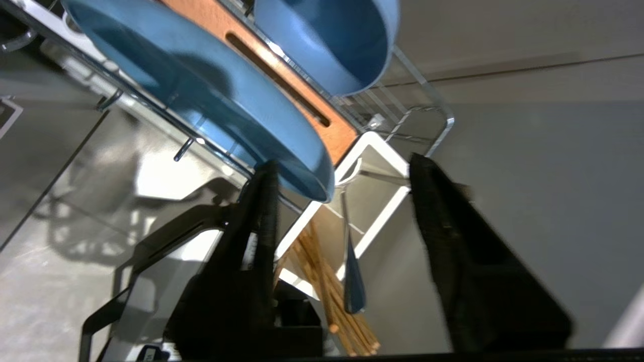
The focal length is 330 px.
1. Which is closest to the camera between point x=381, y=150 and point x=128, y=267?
point x=381, y=150
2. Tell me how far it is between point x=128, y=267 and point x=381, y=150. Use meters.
0.784 metres
